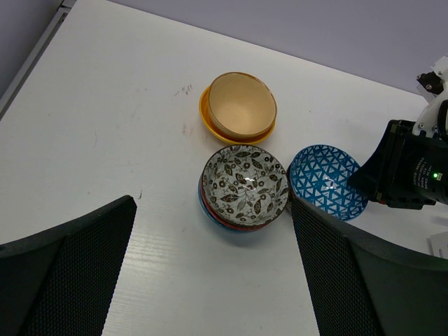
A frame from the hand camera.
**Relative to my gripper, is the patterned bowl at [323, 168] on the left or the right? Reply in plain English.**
I'd say right.

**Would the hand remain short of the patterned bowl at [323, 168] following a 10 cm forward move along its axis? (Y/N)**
Y

